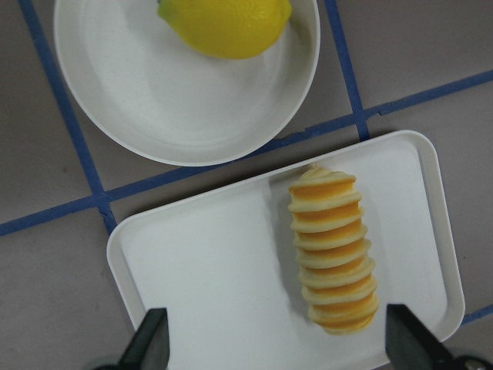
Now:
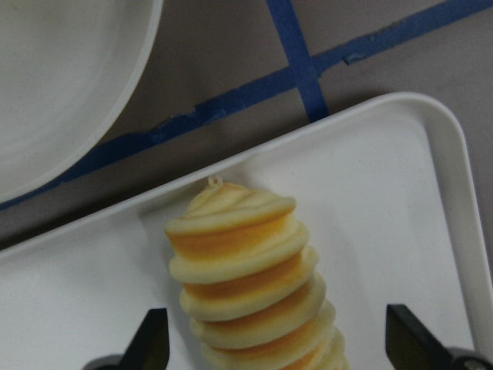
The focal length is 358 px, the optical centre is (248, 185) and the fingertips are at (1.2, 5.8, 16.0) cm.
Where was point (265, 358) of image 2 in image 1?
[339, 257]
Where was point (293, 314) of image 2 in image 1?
[354, 233]
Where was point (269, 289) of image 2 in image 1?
[344, 216]
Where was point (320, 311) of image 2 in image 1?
[364, 238]
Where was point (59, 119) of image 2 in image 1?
[244, 128]
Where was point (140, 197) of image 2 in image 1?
[275, 171]
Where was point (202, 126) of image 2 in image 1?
[307, 138]
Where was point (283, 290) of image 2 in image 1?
[351, 219]
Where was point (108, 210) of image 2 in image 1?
[259, 177]
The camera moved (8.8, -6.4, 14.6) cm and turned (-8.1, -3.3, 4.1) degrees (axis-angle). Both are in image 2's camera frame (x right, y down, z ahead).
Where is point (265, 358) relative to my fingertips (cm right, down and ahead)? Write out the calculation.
Same point in image 1: (339, 257)
Lens distortion: small
Without the rotation = (339, 257) rotated by (8.1, 3.3, -4.1) degrees = (363, 199)
Disparity in y = 199 − 358 = -159 px
Pixels from centre = 199 − 185 = 14 px
Depth = (focal length × move down − pixels from centre × move ahead) ÷ disparity = (358 × (-6.4) − 14 × 14.6) ÷ (-159) = (-2291.2 − 204.4) ÷ (-159) = -2495.6 ÷ (-159) = 15.7 cm
Right of the camera = (x − centre x) × depth ÷ focal length = (265 − 248) × 15.7 ÷ 358 = 0.7 cm
Down from the camera = (y − centre y) × depth ÷ focal length = (358 − 185) × 15.7 ÷ 358 = 7.6 cm
From the fingertips = (right, down, depth) − fingertips = (0.7, 7.6, 15.7) − (1.2, 5.8, 16.0) = (-0.5, 1.8, -0.3) cm
Between the fingers? maybe
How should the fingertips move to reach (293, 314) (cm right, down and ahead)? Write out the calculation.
Same point in image 1: (354, 233)
Lens distortion: small
Without the rotation = (354, 233) rotated by (8.1, 3.3, -4.1) degrees = (377, 174)
Disparity in y = 174 − 314 = -140 px
Pixels from centre = 174 − 185 = -11 px
Depth = (focal length × move down − pixels from centre × move ahead) ÷ disparity = (358 × (-6.4) − (-11) × 14.6) ÷ (-140) = (-2291.2 − (-160.6)) ÷ (-140) = -2130.6 ÷ (-140) = 15.2 cm
Right of the camera = (x − centre x) × depth ÷ focal length = (293 − 248) × 15.2 ÷ 358 = 1.9 cm
Down from the camera = (y − centre y) × depth ÷ focal length = (314 − 185) × 15.2 ÷ 358 = 5.5 cm
From the fingertips = (right, down, depth) − fingertips = (1.9, 5.5, 15.2) − (1.2, 5.8, 16.0) = (0.7, -0.3, -0.8) cm
Between the fingers? yes
